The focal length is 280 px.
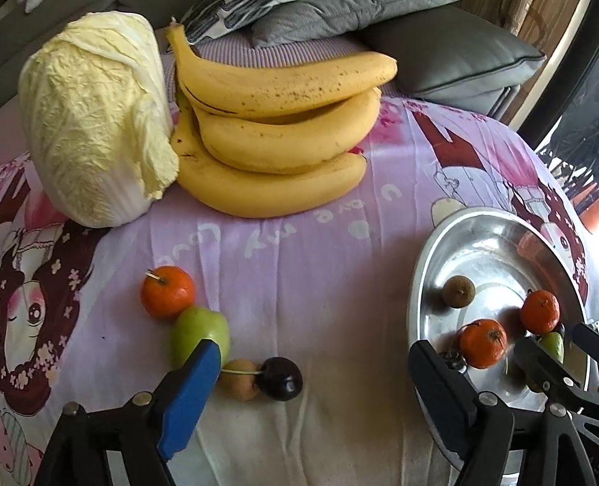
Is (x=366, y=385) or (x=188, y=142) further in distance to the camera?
(x=188, y=142)

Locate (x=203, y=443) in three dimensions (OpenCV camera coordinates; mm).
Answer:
(-62, 122, 129)

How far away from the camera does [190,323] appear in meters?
0.14

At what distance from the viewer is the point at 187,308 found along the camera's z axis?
0.15 meters

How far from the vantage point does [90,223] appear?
0.17m

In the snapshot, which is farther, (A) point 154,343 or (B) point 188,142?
(B) point 188,142

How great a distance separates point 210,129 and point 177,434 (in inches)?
6.97

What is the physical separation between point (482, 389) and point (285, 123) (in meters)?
0.26

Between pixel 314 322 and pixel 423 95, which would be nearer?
pixel 314 322

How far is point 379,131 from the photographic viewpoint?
295 mm

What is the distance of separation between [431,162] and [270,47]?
1.114ft

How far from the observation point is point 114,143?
0.12m

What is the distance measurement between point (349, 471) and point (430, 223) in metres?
0.21

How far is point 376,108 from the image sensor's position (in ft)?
0.71

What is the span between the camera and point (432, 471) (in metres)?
0.12

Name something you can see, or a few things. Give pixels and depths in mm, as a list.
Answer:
- bananas (278, 133): 182 mm
- steel bowl (421, 285): 161 mm
- cartoon-print cloth (314, 254): 203 mm

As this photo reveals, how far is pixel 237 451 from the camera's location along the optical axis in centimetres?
12.8

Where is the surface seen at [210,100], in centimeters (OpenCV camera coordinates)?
(-5.8, -9.4, 15.6)
